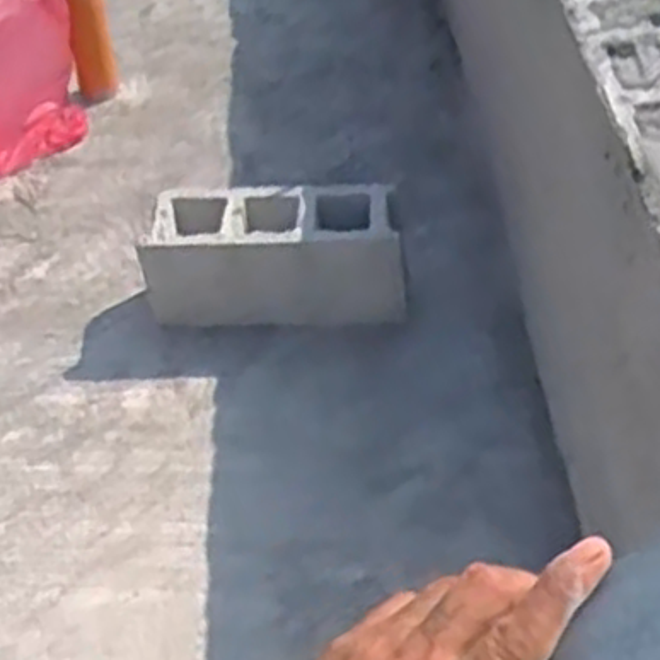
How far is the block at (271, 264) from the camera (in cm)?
166.7
